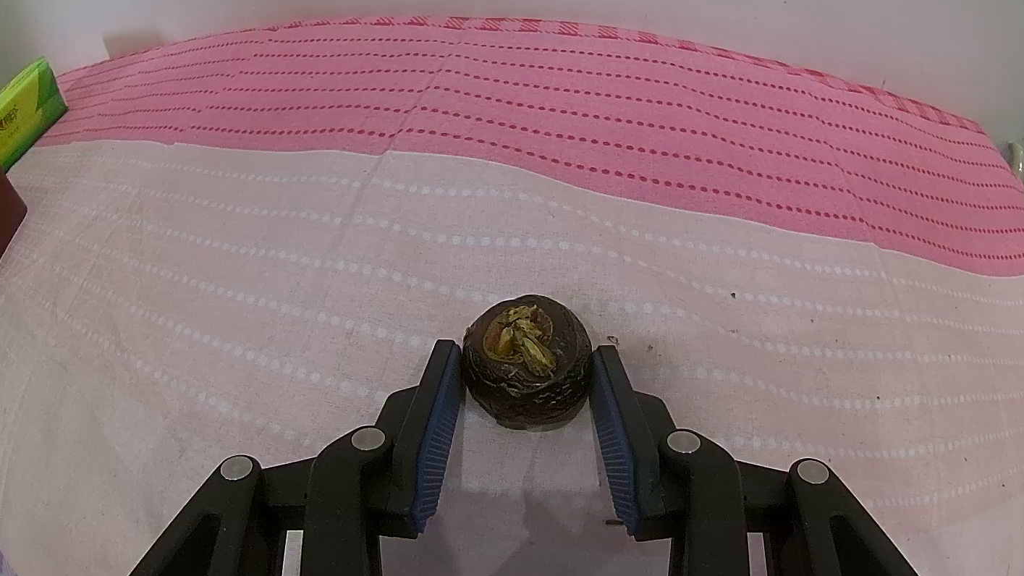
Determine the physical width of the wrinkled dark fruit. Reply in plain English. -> Side to side, the width of the wrinkled dark fruit is about 3.3 cm.
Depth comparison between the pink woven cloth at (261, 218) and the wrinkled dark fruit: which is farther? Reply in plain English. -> Of the pink woven cloth at (261, 218) and the wrinkled dark fruit, the more remote from the camera is the pink woven cloth.
